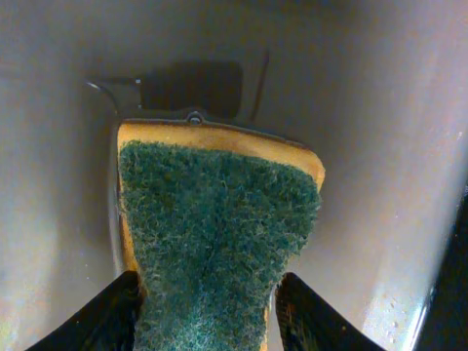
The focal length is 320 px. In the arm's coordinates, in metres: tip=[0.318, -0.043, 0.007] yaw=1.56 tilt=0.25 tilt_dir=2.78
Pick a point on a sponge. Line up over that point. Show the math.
Sponge: pixel (220, 205)
Spot straight below the gripper: (205, 288)
Gap right in the image ≈ 0.002 m
Gap up in the image ≈ 0.031 m
Image right, in the arm's axes = (cos(yaw), sin(yaw)) = (cos(1.56), sin(1.56)) = (0.011, 1.000)
Image up, in the arm's axes = (-sin(yaw), cos(yaw)) = (-1.000, 0.011)
Move = gap right × image right + gap up × image up = 0.002 × (0.011, 1.000) + 0.031 × (-1.000, 0.011) = (-0.031, 0.002) m
New position = tip + move = (0.318, -0.043) + (-0.031, 0.002) = (0.287, -0.041) m
Distance to move = √((-0.031)² + 0.002²) = 0.031 m
Lined up to begin with (within 0.02 m)? 0.031 ≥ 0.02, so no
